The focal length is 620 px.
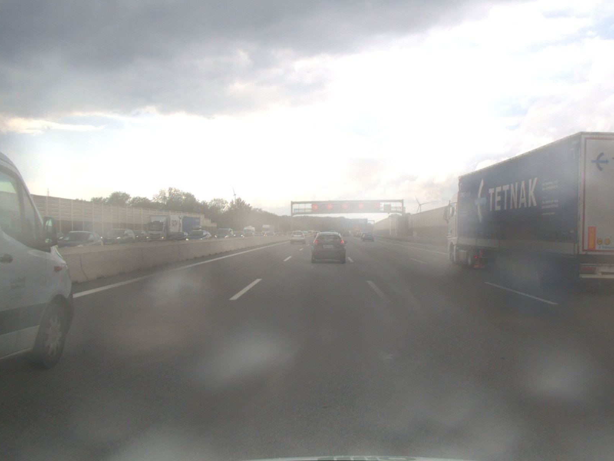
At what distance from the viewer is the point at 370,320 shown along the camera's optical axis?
1069cm

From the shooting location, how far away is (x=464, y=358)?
7.47 metres

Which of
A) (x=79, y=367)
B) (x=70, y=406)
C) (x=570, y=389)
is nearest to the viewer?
(x=70, y=406)

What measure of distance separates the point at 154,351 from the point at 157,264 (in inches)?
711

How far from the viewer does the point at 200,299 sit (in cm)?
1375

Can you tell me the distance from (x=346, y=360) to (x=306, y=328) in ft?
7.94

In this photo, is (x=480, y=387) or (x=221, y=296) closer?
(x=480, y=387)

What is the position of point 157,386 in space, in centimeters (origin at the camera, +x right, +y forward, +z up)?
(-145, 613, -145)

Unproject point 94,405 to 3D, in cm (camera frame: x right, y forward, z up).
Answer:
(-184, 544, -144)

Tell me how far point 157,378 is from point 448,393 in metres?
2.95

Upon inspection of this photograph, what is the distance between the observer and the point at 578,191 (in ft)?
52.0

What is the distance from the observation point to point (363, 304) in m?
12.9

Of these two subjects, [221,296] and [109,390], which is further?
[221,296]

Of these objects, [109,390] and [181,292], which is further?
[181,292]

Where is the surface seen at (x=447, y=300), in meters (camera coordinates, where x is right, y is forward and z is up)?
(3.16, 13.86, -1.51)

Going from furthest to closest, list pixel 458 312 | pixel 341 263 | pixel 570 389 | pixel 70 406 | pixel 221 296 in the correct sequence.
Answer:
pixel 341 263 > pixel 221 296 > pixel 458 312 > pixel 570 389 > pixel 70 406

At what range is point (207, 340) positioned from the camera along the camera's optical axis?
8709 mm

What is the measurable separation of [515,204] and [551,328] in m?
11.7

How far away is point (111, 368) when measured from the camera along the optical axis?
6953 millimetres

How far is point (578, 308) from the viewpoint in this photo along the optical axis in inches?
491

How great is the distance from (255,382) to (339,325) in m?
3.76

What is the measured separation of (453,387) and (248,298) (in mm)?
8582

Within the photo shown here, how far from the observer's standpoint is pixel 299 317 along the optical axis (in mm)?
10896
